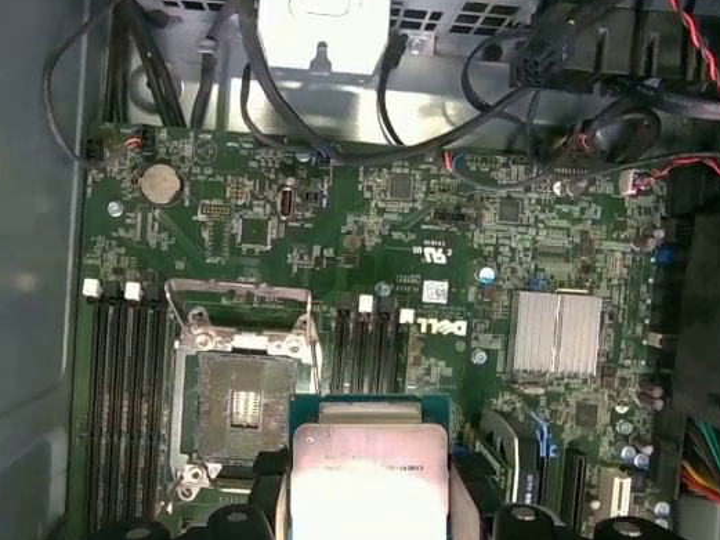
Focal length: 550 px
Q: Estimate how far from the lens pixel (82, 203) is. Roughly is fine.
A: Looks like 0.28 m.
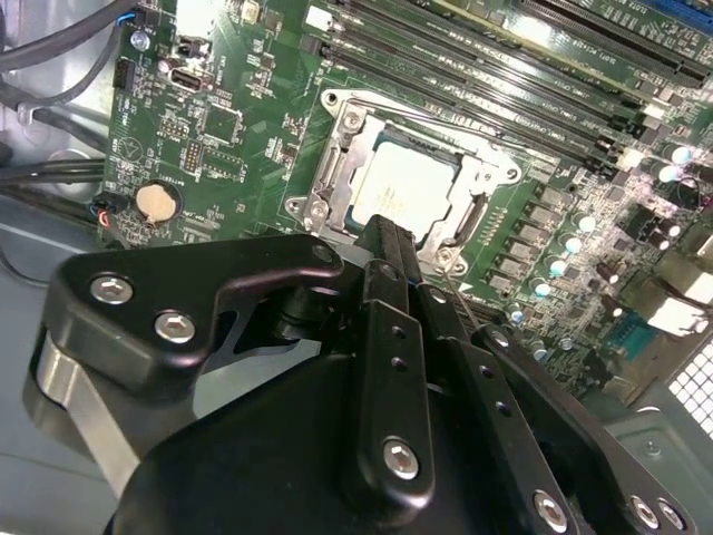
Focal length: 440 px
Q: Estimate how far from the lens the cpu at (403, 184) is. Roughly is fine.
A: Looks like 0.22 m.
